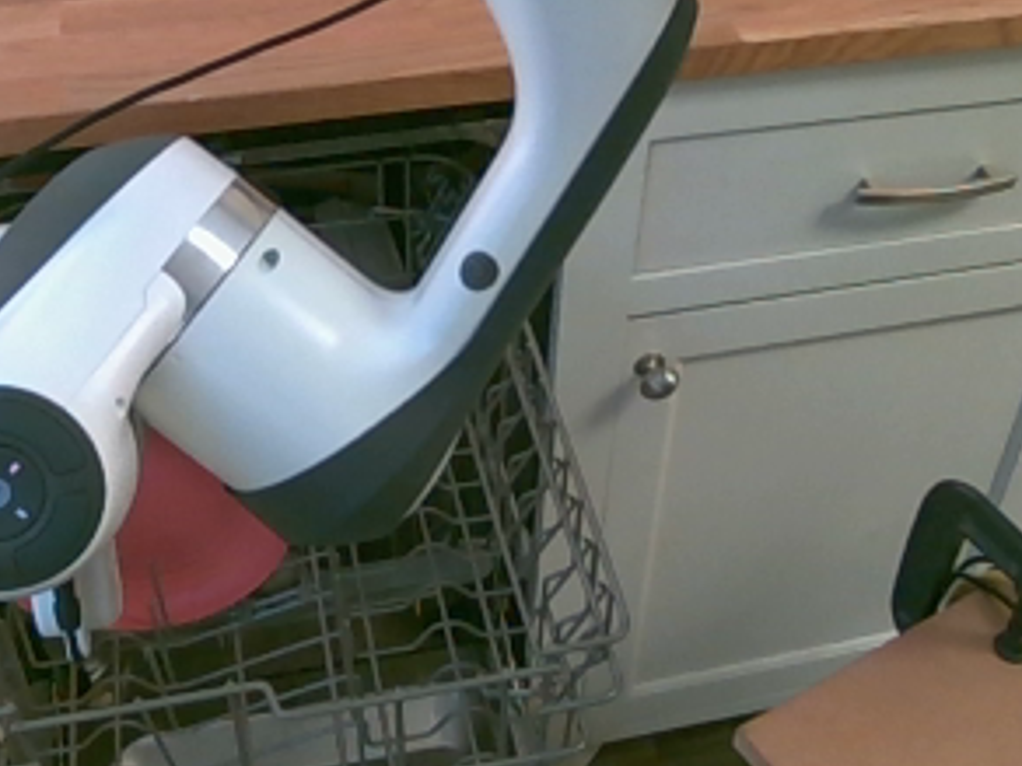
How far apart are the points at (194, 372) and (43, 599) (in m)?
0.187
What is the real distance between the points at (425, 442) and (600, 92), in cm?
14.3
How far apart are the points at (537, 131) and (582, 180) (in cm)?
2.3
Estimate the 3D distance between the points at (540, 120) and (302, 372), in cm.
12.5
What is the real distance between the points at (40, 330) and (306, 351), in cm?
9.2
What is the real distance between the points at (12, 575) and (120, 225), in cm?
12.2
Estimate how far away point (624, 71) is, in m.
0.434
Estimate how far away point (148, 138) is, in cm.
50.4
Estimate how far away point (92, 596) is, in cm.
61.1
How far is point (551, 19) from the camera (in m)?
0.424
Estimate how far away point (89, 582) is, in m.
0.611
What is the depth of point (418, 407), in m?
0.490
